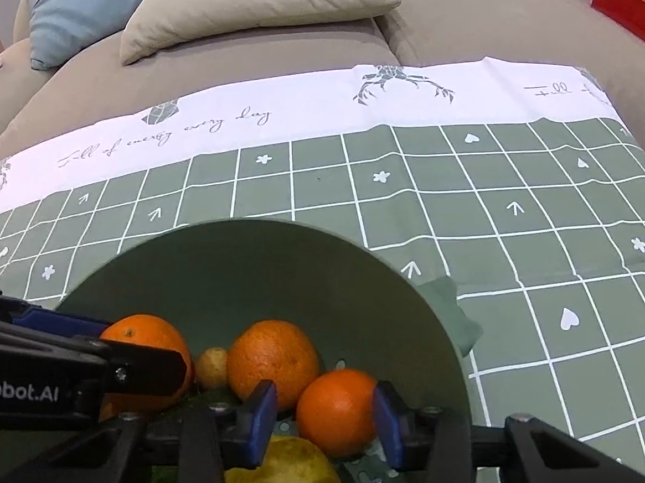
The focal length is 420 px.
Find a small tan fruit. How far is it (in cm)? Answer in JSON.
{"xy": [212, 367], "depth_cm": 20.8}
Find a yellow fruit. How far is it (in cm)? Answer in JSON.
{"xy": [284, 466], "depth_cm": 14.4}
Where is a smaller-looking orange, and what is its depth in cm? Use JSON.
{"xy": [336, 410], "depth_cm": 17.3}
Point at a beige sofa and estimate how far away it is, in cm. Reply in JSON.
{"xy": [497, 30], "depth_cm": 50.2}
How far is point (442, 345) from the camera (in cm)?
14.5
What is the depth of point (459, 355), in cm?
13.7
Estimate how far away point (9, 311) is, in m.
0.14
